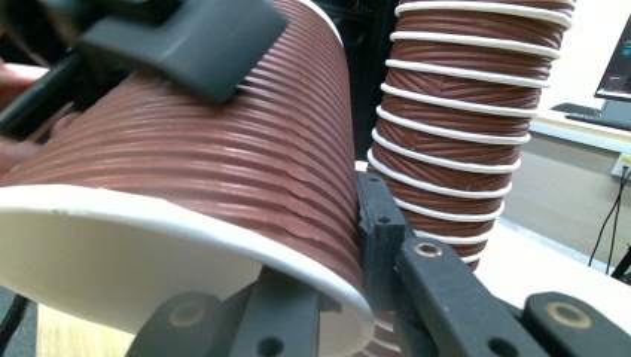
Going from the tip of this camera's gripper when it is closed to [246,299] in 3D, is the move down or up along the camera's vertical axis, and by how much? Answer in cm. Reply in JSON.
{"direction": "down", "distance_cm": 1.8}

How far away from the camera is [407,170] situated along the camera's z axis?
0.592 ft

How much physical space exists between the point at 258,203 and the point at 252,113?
0.024 metres

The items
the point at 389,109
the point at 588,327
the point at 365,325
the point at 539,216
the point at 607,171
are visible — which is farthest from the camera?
the point at 539,216

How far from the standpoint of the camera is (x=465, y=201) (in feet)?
0.576

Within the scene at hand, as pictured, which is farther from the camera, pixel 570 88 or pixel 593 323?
pixel 570 88

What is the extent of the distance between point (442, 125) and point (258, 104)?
4.68 inches

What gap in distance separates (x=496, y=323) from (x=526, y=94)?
147 millimetres

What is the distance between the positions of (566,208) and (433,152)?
150.7cm

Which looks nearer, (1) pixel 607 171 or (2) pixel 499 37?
(2) pixel 499 37

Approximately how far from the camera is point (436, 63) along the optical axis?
0.537ft

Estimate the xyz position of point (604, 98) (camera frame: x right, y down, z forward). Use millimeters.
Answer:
(1586, -434, 1757)

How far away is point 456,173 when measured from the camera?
0.171m

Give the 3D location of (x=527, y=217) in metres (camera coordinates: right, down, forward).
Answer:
(0.947, 0.177, 1.431)

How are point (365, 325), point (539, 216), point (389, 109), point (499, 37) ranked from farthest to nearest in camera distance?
1. point (539, 216)
2. point (389, 109)
3. point (499, 37)
4. point (365, 325)

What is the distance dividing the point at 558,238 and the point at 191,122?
66.16 inches

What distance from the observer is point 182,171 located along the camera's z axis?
6.1 cm

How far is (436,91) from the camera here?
6.51 inches

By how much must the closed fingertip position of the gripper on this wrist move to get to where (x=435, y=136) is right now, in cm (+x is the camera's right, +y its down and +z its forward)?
(5.4, -2.9, 5.7)

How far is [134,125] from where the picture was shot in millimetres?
67

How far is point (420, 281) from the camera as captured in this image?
0.206 ft

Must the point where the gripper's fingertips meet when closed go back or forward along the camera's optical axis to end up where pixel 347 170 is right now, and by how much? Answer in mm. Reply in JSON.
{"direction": "back", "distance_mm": 19}

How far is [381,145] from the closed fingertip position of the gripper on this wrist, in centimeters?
8.7

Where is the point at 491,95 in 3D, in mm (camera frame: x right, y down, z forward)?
(87, -40, 158)

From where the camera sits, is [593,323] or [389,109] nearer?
[593,323]

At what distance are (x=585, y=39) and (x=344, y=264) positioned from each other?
7.919 ft

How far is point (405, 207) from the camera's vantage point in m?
0.181
